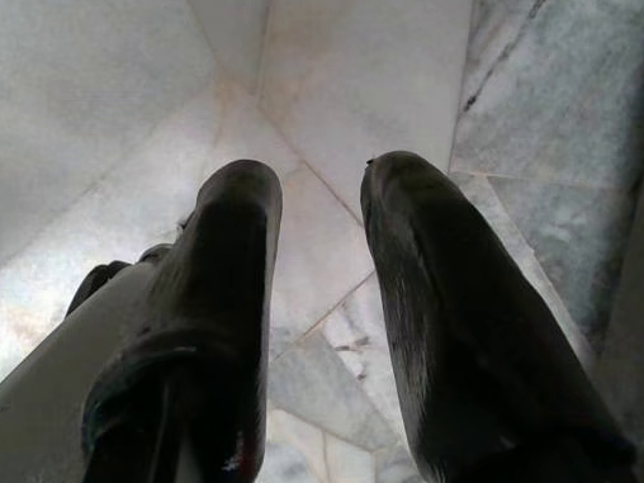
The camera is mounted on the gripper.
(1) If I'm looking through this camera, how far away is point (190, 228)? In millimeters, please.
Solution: 82
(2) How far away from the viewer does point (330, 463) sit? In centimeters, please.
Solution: 72.6
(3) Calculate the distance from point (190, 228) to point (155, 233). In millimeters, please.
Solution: 584
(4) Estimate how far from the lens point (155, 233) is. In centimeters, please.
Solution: 63.5
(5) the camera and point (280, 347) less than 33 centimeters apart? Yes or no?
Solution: no
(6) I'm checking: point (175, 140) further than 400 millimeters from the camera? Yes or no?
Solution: yes
